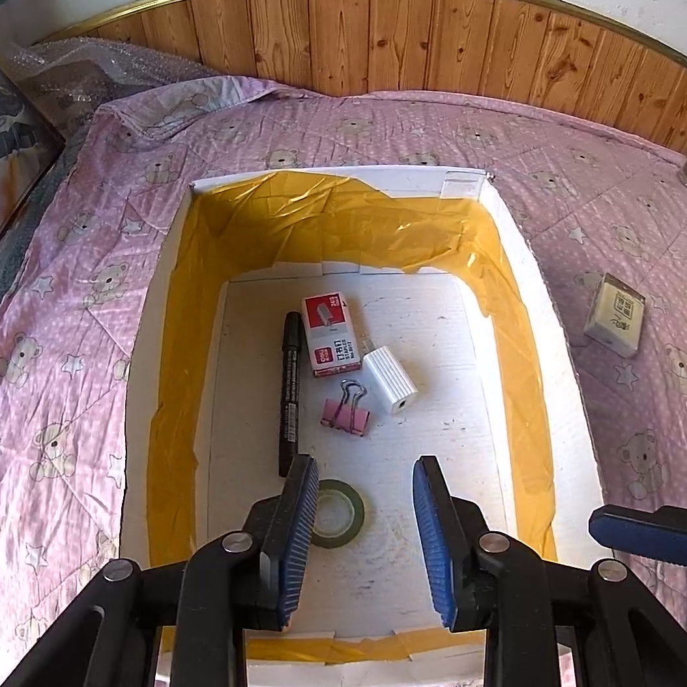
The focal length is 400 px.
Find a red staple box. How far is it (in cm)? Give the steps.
Pixel: (332, 334)
Endpoints: (306, 339), (353, 328)
Apparent size = √((353 − 306)² + (339 − 328)²) = 48 px
Physical size ≈ 3.8 cm
Depth = focal length × physical size ÷ apparent size = 400 × 3.8 ÷ 48 = 31.7 cm
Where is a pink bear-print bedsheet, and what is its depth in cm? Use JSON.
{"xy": [58, 417], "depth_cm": 29.0}
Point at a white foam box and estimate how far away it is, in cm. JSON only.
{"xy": [139, 339], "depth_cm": 19.5}
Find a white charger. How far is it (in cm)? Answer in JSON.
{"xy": [392, 379], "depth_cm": 28.4}
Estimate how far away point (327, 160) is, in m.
0.456
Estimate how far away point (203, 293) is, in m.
0.296
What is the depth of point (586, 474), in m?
0.167
